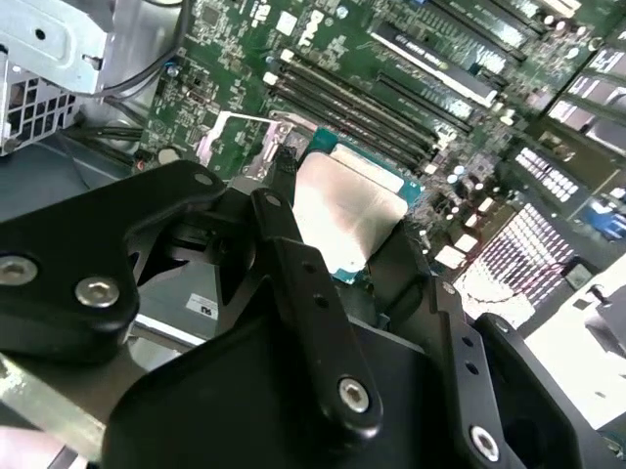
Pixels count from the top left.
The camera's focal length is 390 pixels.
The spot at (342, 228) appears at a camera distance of 14.8 cm.
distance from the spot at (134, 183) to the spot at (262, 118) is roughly 21.8 cm
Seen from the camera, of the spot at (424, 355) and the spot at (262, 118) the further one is the spot at (262, 118).
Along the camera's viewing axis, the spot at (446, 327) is 9.5 cm out.
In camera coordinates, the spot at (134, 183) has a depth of 9.1 cm.
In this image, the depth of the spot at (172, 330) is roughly 25.0 cm.
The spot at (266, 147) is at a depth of 32.6 cm.
